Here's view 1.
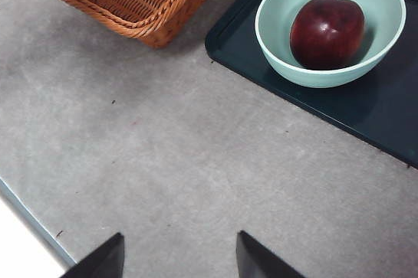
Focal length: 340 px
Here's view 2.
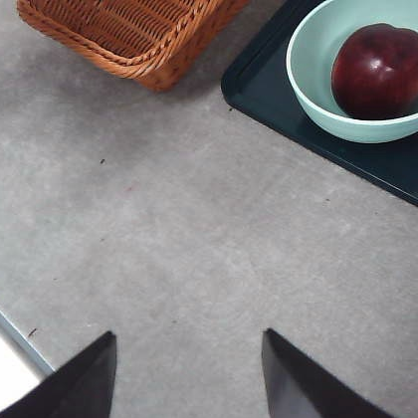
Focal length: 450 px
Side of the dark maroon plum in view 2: right.
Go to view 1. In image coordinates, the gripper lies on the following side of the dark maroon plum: left.
